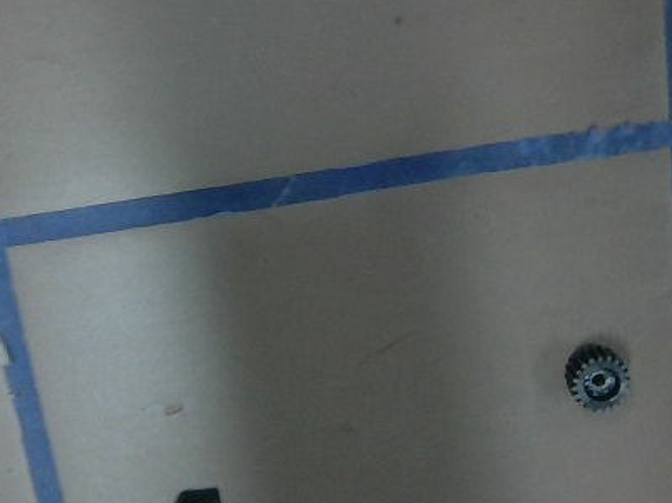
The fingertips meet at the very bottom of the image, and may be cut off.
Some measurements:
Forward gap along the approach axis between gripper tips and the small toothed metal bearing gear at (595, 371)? 12.1cm.
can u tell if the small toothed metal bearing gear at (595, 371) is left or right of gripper Right.
